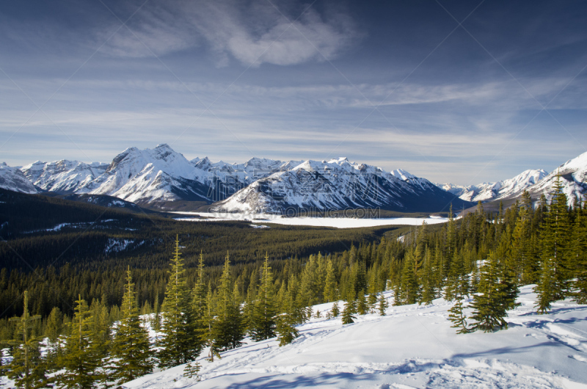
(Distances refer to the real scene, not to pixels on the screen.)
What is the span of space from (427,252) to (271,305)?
1551 inches

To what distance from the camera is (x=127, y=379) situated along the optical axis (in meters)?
21.2

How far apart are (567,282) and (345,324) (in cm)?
2000

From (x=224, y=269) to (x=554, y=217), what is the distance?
37.7m

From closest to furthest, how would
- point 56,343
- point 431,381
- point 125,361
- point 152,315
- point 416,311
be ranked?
1. point 431,381
2. point 125,361
3. point 416,311
4. point 56,343
5. point 152,315

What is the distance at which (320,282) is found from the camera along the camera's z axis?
66.9 metres

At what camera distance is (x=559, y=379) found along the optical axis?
29.5ft

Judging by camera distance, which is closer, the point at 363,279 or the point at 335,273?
the point at 363,279

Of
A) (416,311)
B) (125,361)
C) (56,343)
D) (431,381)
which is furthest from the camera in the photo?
(56,343)

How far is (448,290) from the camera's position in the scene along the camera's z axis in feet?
121

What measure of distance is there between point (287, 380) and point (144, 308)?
82.7 meters

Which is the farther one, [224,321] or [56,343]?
[56,343]

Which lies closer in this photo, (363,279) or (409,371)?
(409,371)

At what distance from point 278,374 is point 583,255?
2752 centimetres

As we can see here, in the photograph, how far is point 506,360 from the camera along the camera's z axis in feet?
34.9

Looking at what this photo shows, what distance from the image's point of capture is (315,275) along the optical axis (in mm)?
68438

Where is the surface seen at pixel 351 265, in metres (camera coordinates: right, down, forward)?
(15.96, 19.37, 72.69)

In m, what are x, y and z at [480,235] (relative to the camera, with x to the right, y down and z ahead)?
(53.13, 11.75, 75.31)

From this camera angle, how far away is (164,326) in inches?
955

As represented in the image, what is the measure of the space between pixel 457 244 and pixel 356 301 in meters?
45.7

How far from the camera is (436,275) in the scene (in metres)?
47.4

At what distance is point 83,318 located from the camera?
826 inches

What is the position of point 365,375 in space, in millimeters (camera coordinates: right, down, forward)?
(2779, 6955, 10219)
